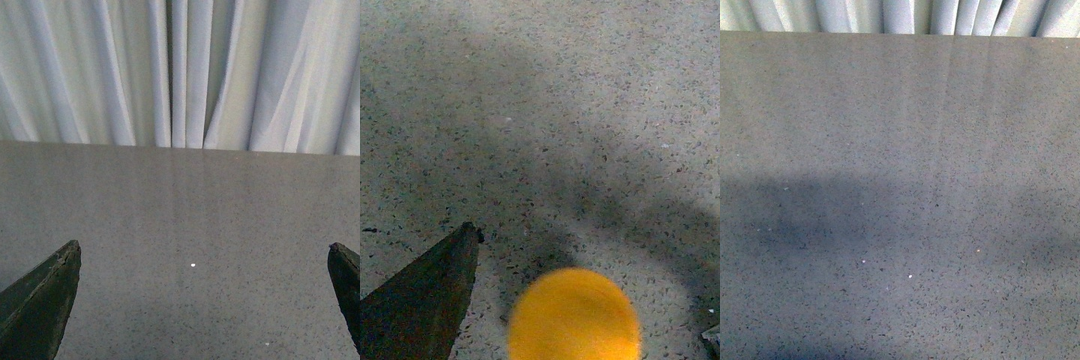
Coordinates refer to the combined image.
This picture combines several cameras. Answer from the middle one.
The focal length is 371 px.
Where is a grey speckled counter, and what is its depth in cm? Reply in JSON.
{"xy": [665, 44], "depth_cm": 26.1}
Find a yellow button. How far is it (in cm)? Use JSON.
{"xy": [574, 322], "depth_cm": 10.1}
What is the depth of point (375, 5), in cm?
25.1
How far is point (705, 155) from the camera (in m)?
0.219
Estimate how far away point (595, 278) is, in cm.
11.2
